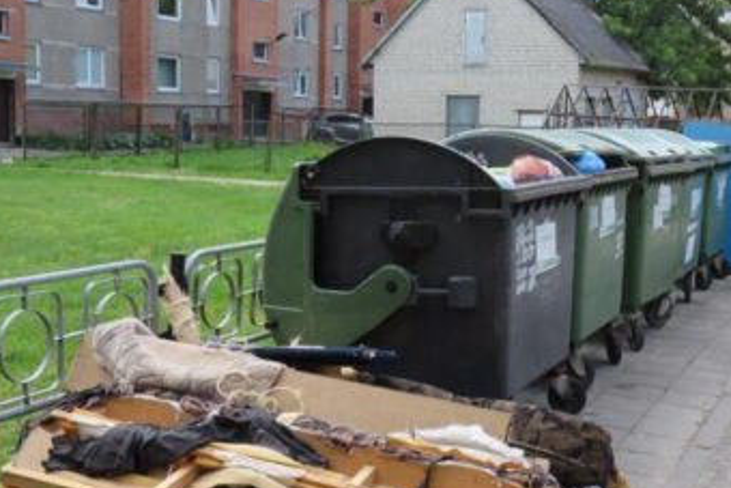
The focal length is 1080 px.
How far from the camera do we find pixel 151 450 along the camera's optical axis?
12.8 ft

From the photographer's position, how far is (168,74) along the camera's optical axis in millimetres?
40905

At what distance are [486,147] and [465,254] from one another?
1.92 metres

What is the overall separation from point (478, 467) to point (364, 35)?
5145 cm

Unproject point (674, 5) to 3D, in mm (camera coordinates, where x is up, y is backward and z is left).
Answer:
(8265, -36850, -10683)

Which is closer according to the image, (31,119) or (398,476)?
(398,476)

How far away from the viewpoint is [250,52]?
44.8m

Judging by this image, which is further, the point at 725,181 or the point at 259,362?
the point at 725,181

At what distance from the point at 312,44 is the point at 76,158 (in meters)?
21.8

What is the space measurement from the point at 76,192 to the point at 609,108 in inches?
763

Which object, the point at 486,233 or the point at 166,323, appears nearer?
the point at 486,233

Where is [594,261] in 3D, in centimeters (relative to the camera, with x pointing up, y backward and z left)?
(-11, -671, -143)

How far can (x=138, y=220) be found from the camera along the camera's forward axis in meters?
14.4

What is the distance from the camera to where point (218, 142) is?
3756cm

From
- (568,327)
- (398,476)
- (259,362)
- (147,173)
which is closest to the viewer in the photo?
(398,476)

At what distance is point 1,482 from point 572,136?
4883 mm

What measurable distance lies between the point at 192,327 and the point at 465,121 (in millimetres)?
29753

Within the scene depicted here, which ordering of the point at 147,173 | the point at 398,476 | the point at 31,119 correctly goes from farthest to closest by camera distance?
the point at 31,119 > the point at 147,173 > the point at 398,476

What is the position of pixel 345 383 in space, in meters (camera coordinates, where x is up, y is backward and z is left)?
(-0.60, -4.64, 0.09)

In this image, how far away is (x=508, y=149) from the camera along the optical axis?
6.96 metres

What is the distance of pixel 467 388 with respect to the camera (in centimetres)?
533

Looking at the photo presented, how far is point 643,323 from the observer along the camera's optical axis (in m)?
8.19

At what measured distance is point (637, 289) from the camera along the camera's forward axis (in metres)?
7.76
